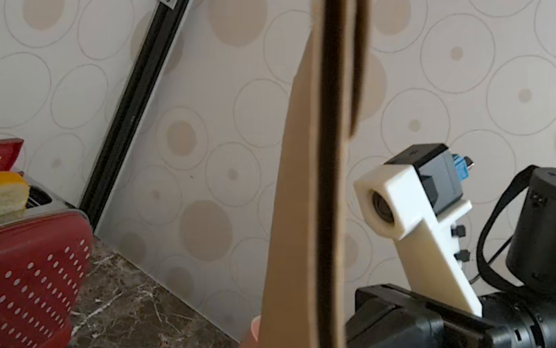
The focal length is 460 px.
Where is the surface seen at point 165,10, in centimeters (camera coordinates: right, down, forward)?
(-17.9, -24.5, 81.3)

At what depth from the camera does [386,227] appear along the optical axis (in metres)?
0.24

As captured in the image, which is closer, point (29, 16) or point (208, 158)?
point (29, 16)

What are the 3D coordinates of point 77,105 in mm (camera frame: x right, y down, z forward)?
(-306, -94, 771)

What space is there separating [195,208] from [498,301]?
0.66 meters

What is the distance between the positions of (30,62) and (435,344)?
2.070 feet

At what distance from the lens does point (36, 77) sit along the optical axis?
2.234ft

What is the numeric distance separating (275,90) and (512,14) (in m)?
0.37

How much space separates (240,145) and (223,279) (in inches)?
8.90

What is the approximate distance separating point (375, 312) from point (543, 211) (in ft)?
0.37

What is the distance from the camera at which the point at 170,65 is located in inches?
33.21

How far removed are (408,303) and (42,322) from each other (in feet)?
1.38

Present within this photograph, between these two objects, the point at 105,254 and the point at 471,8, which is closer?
the point at 471,8

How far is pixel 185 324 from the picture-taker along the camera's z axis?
74.7 cm

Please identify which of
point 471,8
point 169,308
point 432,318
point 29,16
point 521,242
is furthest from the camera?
point 169,308

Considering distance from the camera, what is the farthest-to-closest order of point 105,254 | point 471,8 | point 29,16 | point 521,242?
point 105,254
point 471,8
point 29,16
point 521,242

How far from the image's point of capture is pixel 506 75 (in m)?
0.66

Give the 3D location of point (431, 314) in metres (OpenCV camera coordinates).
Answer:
(0.080, 0.068, 0.229)

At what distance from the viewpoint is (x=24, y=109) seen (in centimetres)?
69.0

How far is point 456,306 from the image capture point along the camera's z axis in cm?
23.7

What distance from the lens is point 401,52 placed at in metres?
0.71

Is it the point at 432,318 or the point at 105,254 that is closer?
the point at 432,318

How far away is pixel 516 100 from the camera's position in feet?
2.15
